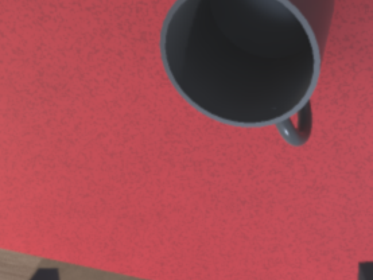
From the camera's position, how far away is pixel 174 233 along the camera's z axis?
19.08 inches

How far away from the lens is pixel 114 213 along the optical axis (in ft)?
1.622

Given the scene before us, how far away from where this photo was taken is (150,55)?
36.8 centimetres

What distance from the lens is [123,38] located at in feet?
1.204

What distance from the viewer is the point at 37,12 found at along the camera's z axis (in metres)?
0.379

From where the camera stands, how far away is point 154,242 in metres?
0.503

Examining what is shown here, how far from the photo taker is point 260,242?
45.4 centimetres
